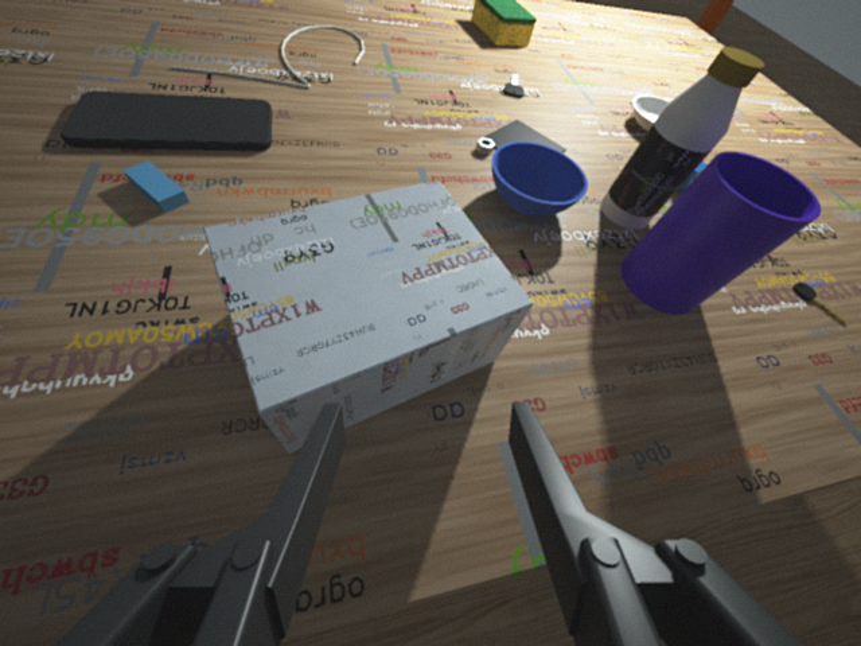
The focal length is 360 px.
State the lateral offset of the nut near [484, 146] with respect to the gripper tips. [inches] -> 2.4 in to the right
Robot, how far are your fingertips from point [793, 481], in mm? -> about 273 mm
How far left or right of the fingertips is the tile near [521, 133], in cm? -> 10.8 cm to the right
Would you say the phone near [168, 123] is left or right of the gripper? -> left
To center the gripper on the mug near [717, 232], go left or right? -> right
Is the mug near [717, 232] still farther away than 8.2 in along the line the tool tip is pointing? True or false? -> false
